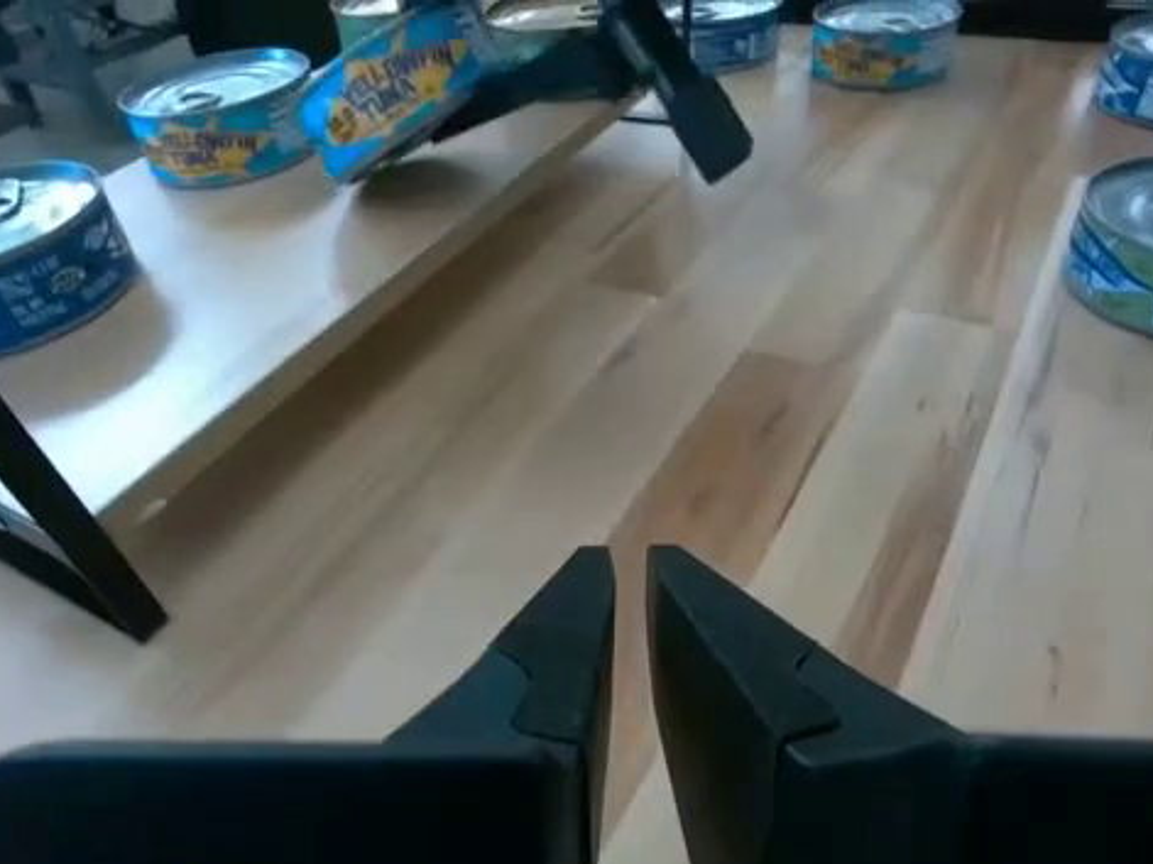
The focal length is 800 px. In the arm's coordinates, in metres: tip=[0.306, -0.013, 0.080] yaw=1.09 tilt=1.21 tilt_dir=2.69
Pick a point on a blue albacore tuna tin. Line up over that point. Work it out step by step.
Blue albacore tuna tin: pixel (6, 243)
Going straight down, the gripper lands at: (648, 862)
Gap right in the picture ≈ -0.191 m
Gap up in the picture ≈ 0.164 m
Picture right, in the arm's axes = (cos(yaw), sin(yaw)) = (cos(1.09), sin(1.09)) = (0.462, 0.887)
Picture up, in the arm's axes = (-sin(yaw), cos(yaw)) = (-0.887, 0.462)
Move = gap right × picture right + gap up × picture up = -0.191 × (0.462, 0.887) + 0.164 × (-0.887, 0.462) = (-0.234, -0.094) m
Goal = tip + move = (0.306, -0.013) + (-0.234, -0.094) = (0.072, -0.107) m
Distance to move = √((-0.234)² + (-0.094)²) = 0.252 m
Lined up already (within 0.02 m)? 0.252 ≥ 0.02, so no
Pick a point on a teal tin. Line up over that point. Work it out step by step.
Teal tin: pixel (402, 77)
Going straight down, the gripper lands at: (648, 862)
Gap right in the picture ≈ -0.066 m
Gap up in the picture ≈ 0.228 m
Picture right, in the arm's axes = (cos(yaw), sin(yaw)) = (cos(1.09), sin(1.09)) = (0.462, 0.887)
Picture up, in the arm's axes = (-sin(yaw), cos(yaw)) = (-0.887, 0.462)
Move = gap right × picture right + gap up × picture up = -0.066 × (0.462, 0.887) + 0.228 × (-0.887, 0.462) = (-0.233, 0.047) m
Goal = tip + move = (0.306, -0.013) + (-0.233, 0.047) = (0.073, 0.034) m
Distance to move = √((-0.233)² + 0.047²) = 0.238 m
Lined up already (within 0.02 m)? 0.238 ≥ 0.02, so no
